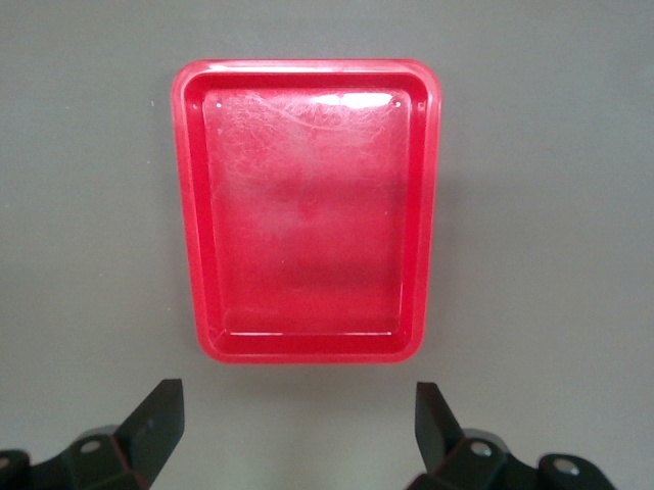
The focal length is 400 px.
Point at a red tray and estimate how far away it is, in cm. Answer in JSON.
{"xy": [193, 203], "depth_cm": 41.3}
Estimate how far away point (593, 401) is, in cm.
52.2
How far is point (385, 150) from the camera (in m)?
0.426
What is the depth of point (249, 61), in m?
0.377
